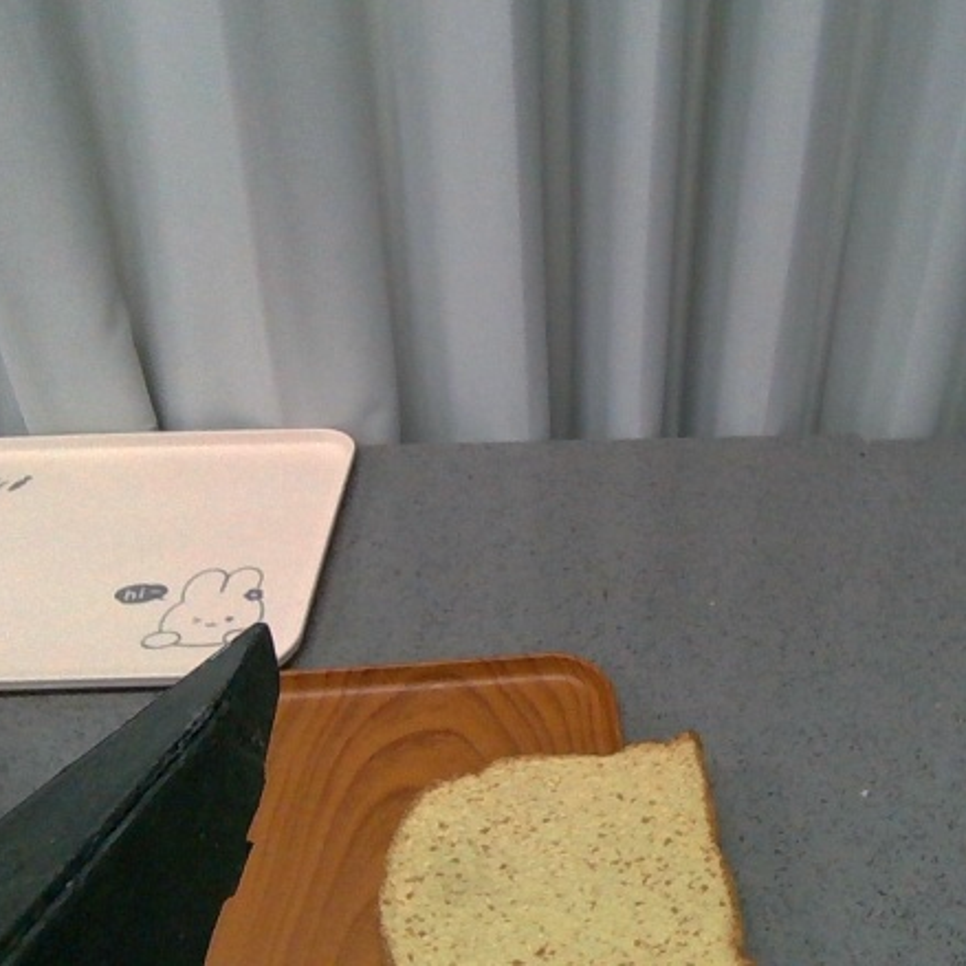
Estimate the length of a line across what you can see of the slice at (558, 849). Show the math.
True size ≈ 14.0 cm
Edges: (390, 849), (720, 849)
Size in the image = 720 − 390 = 330 px
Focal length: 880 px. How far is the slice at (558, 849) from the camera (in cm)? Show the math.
Distance from the camera = focal length × true size ÷ size in the image = 880 × 14.0 ÷ 330 = 37.3 cm
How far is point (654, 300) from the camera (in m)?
0.674
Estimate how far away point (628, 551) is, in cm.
59.2
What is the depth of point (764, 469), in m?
0.685
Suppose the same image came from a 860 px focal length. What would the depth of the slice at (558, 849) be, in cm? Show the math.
Distance from the camera = focal length × true size ÷ size in the image = 860 × 14.0 ÷ 330 = 36.5 cm
